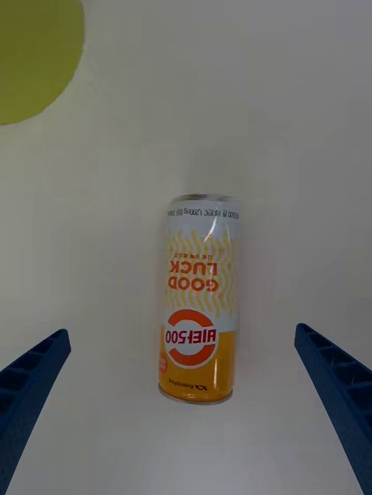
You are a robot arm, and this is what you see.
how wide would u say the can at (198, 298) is I'd estimate 4.9 centimetres.
